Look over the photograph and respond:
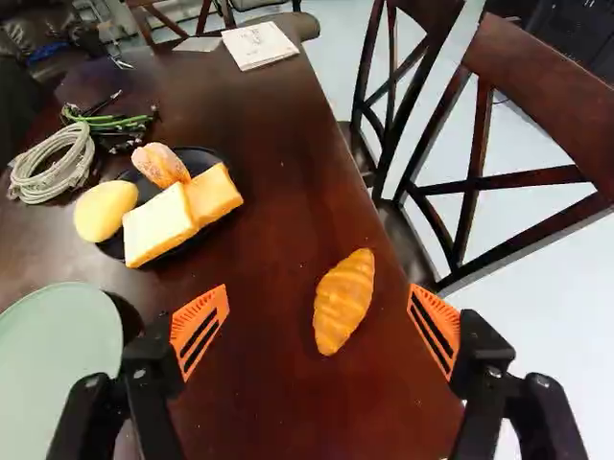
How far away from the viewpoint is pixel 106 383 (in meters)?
0.100

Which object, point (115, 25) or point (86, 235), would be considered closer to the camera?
point (86, 235)

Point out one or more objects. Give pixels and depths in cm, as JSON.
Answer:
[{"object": "tabletop", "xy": [259, 393], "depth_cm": 26.3}]

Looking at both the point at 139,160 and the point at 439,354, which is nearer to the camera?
the point at 439,354

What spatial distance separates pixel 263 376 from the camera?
0.272 meters

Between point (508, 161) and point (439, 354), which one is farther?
point (508, 161)

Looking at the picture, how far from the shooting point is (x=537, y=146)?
142.2 centimetres

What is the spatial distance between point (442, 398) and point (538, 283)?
3.835 ft

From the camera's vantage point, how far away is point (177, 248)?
0.353 meters

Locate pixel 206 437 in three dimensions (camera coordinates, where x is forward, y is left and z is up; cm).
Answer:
(24.6, 12.0, -21.6)

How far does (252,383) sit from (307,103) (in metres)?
0.558

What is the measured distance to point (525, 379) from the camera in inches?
4.07

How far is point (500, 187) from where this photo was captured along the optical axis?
440 millimetres

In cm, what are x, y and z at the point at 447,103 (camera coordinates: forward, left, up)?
(50.0, -29.6, 31.1)

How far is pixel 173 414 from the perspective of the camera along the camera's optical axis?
25.8 cm

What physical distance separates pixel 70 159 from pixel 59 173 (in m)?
0.035

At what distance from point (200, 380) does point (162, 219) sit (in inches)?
9.15

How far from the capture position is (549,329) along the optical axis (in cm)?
92.4
